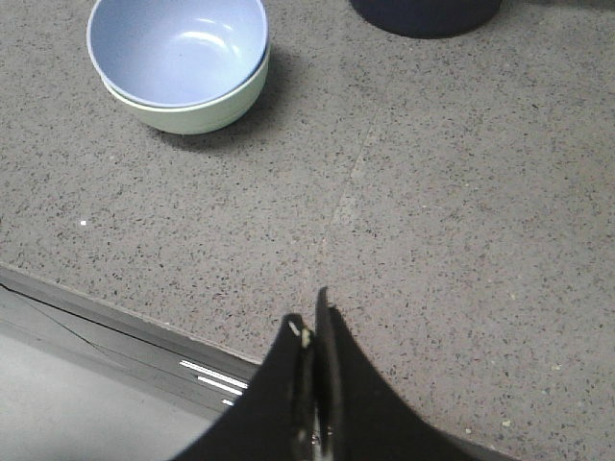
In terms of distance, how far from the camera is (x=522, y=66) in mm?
420

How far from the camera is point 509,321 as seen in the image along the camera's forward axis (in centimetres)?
30.3

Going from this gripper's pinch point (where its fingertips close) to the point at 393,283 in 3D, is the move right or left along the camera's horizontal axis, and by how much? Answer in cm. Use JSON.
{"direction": "right", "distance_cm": 5.7}

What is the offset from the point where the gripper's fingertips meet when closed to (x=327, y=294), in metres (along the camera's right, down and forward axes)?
(0.012, 0.019, 0.203)

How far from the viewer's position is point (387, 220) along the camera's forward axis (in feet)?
1.136

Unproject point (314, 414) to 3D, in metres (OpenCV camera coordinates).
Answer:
(0.002, 0.041, 0.099)

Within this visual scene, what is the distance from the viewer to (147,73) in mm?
391

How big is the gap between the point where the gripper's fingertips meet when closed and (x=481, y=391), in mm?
207

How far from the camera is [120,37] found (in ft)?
1.224

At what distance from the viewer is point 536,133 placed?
380 millimetres

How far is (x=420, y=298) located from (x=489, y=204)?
0.093 meters

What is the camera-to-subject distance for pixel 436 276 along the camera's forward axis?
1.055ft

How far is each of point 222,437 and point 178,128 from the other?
1.037 feet

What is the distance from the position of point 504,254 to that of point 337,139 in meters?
0.155

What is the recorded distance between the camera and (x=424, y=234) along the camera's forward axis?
1.109ft

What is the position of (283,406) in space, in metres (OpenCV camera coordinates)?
(-0.003, 0.029, 0.074)

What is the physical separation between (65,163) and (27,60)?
0.145 meters

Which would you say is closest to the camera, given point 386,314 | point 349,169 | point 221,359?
point 386,314

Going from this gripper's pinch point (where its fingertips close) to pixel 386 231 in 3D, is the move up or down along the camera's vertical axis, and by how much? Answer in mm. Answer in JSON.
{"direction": "up", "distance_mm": 23}

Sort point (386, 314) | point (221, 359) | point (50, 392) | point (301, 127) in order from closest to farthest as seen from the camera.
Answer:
1. point (386, 314)
2. point (221, 359)
3. point (301, 127)
4. point (50, 392)

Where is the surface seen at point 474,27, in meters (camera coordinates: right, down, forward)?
(0.158, -0.179, 0.444)

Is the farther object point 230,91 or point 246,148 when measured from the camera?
point 246,148

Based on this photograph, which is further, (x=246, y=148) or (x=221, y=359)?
(x=246, y=148)

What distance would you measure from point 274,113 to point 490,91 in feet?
0.608

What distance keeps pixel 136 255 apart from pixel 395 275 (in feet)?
0.601

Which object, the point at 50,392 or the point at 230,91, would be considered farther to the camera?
the point at 50,392

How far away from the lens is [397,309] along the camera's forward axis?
0.311 m
